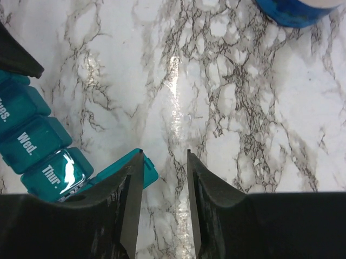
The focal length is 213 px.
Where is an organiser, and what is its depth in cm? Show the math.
Position in the image: (32, 143)
Edges: (23, 127), (43, 158)
Apparent span = √((43 - 23)² + (158 - 127)²) = 37 px
True span ≈ 2.5 cm
Distance = focal length · true span / apparent span = 213 · 2.5 / 37 = 14.4 cm
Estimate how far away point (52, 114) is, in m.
0.249
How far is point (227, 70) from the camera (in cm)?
26.1
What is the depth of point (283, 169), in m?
0.255
